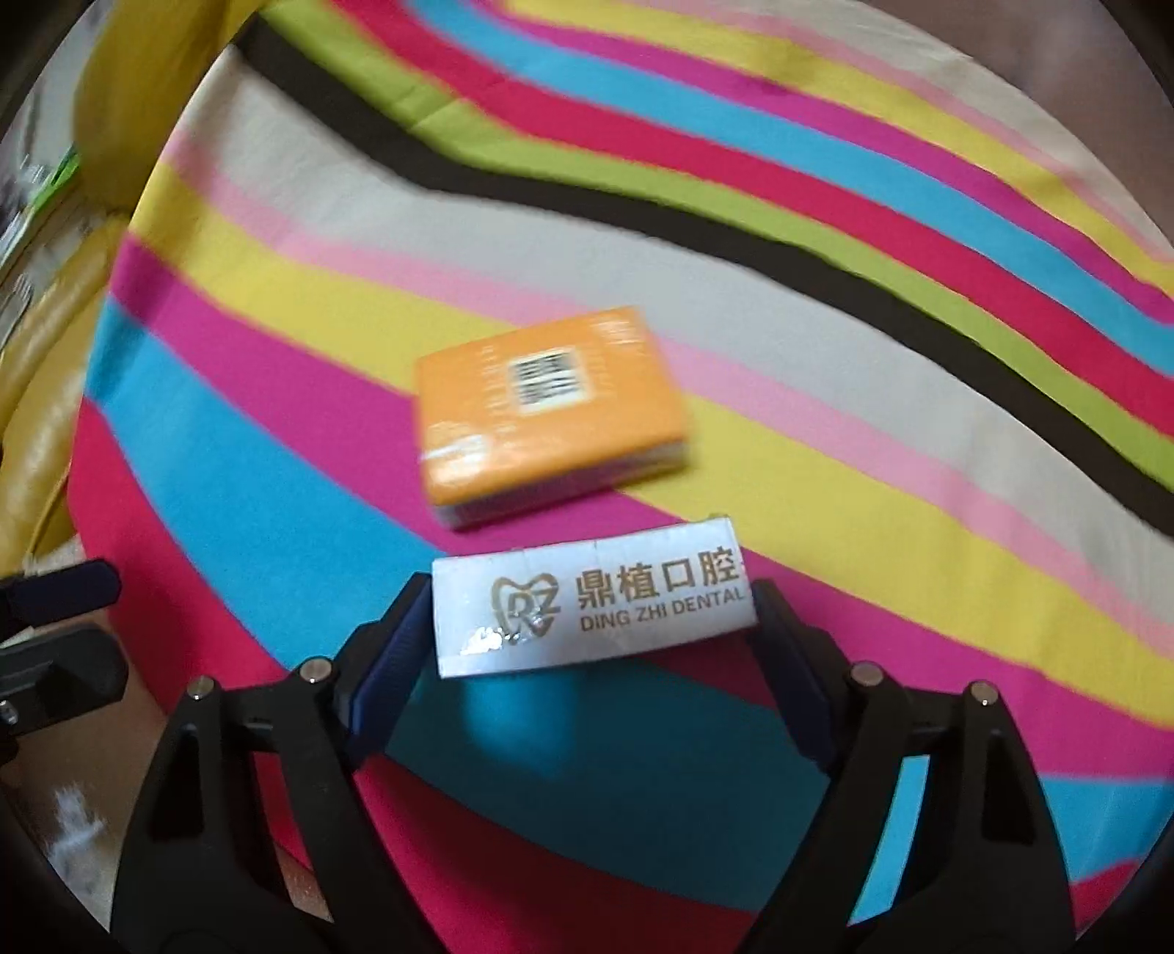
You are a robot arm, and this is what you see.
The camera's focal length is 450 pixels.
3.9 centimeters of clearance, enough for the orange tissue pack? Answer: Nope.
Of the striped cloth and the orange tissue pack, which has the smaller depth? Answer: orange tissue pack
